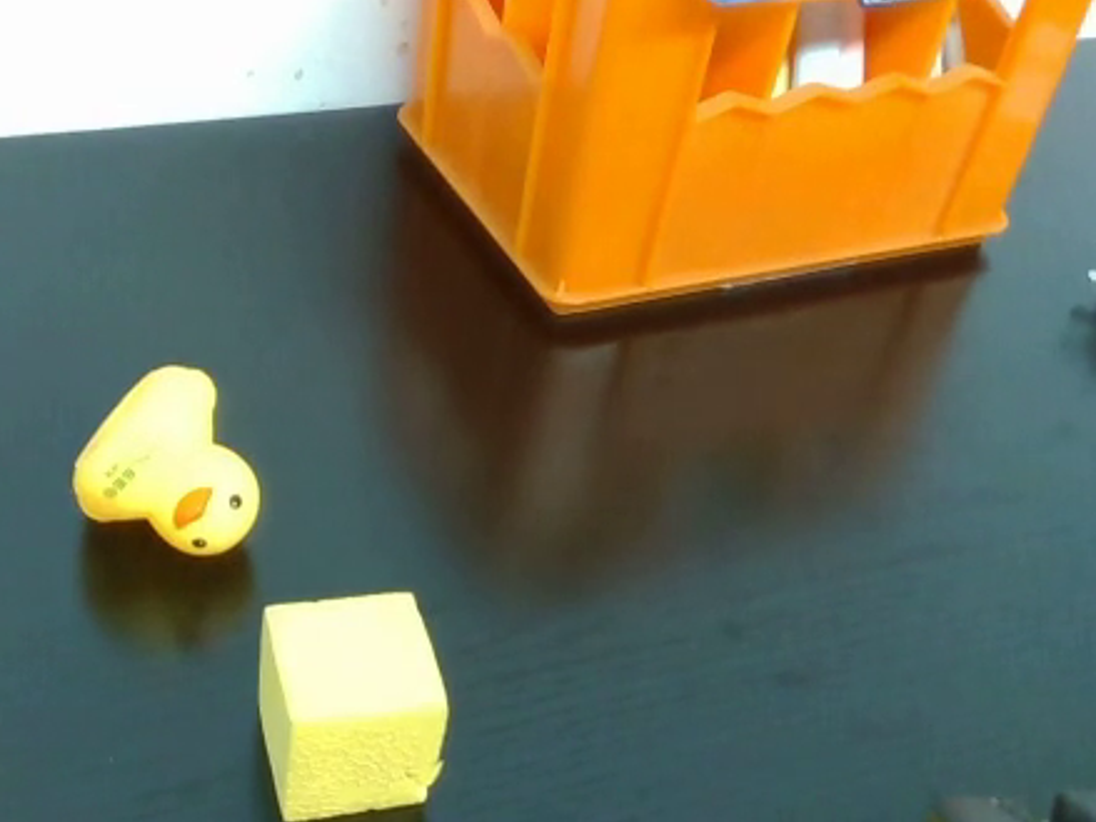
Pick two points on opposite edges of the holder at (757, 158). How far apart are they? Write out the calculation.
Actual size ≈ 23.2 cm
Opposite edges: (400, 111), (1044, 111)
Size in the image = 1044 − 400 = 644 px
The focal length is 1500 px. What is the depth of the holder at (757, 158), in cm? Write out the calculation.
Depth = focal length × actual size ÷ size in the image = 1500 × 23.2 ÷ 644 = 54.0 cm
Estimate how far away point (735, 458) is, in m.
0.467
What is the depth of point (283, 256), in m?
0.519
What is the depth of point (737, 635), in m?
0.410
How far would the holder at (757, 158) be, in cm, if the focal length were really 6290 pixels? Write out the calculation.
Depth = focal length × actual size ÷ size in the image = 6290 × 23.2 ÷ 644 = 226.6 cm
